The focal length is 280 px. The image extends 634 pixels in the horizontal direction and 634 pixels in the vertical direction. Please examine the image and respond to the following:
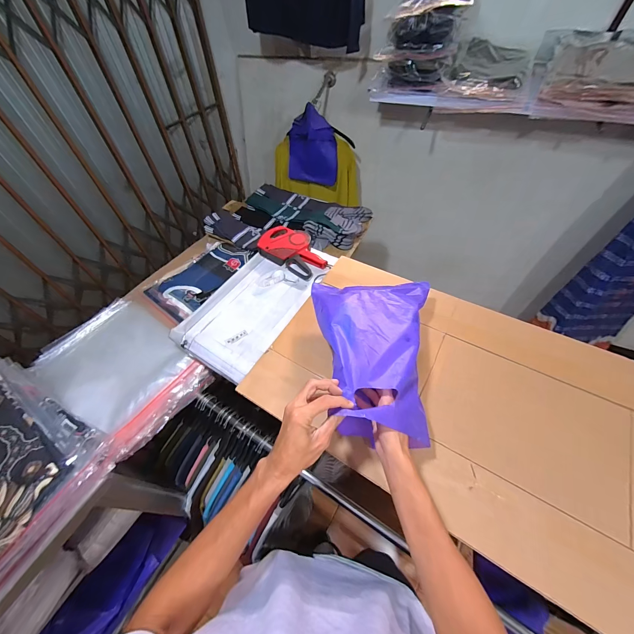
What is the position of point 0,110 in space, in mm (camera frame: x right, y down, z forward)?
(-1256, -820, 1080)

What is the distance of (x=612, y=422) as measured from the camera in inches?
22.82

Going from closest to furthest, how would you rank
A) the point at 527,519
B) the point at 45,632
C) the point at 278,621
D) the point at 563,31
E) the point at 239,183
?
the point at 278,621 → the point at 527,519 → the point at 45,632 → the point at 563,31 → the point at 239,183

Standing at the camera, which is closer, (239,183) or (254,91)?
(254,91)

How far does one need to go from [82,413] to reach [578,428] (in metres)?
1.107

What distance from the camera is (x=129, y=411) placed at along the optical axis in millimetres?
705

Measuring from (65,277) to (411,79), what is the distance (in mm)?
1896

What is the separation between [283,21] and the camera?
3.634 feet

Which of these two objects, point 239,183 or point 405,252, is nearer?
point 405,252

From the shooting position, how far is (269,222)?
3.852ft

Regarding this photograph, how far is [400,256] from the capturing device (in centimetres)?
187.0

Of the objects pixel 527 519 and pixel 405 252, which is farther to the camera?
pixel 405 252

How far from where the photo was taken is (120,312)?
94.6 centimetres

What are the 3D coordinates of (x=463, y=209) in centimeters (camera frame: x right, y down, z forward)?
(83.0, -61.6, 162.2)

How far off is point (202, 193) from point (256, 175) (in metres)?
0.402

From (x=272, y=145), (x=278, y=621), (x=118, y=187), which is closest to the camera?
(x=278, y=621)

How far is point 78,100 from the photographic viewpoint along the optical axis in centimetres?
125.5

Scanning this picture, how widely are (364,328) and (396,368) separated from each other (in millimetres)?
101

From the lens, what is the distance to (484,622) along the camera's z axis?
34.3cm

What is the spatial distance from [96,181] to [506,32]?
194.5 centimetres

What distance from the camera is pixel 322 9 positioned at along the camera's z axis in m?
1.029

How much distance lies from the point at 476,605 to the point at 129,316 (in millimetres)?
1046

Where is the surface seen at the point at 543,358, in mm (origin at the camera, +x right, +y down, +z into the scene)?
(530, 95, 682)
